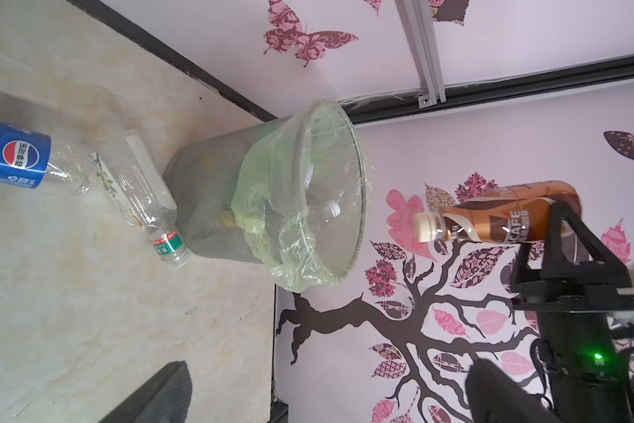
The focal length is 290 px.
Q: In a selfie-style mirrored version of this photo, is the brown-labelled plastic bottle at pixel 505,216 on the left side?
1) yes
2) no
A: 1
Q: Would rotating the camera to the left push the brown-labelled plastic bottle at pixel 505,216 further from the centre of view?
1) yes
2) no
A: 1
